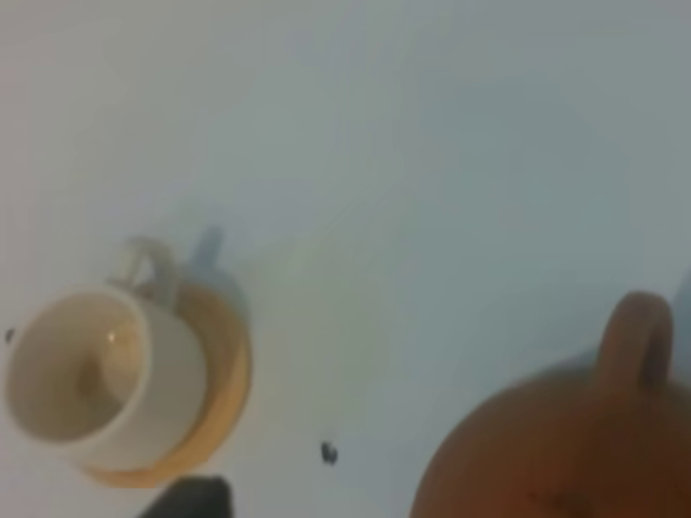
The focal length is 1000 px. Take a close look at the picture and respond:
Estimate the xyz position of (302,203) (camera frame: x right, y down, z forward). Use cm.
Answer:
(-1.5, -1.9, 35.2)

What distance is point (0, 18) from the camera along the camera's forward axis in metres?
0.438

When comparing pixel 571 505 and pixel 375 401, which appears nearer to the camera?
pixel 571 505

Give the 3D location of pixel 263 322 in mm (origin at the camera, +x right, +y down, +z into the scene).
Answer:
(-28, 21, 343)

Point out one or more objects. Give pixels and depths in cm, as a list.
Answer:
- brown teapot (568, 517): 21.5 cm

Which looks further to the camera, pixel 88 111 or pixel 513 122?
pixel 88 111

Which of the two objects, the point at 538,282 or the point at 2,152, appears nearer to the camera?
the point at 538,282

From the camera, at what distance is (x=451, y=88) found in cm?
34.6

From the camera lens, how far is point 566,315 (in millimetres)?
303

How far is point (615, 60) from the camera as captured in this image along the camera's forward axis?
0.326 meters

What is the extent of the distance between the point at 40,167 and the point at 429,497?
0.229 metres

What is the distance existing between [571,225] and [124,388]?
159 mm

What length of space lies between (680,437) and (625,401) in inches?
0.57

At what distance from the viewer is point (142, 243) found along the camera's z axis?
334 millimetres

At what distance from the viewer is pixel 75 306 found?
0.327 meters

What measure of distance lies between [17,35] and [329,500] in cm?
24.3

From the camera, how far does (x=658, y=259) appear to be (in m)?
0.298

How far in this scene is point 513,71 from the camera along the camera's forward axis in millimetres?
339
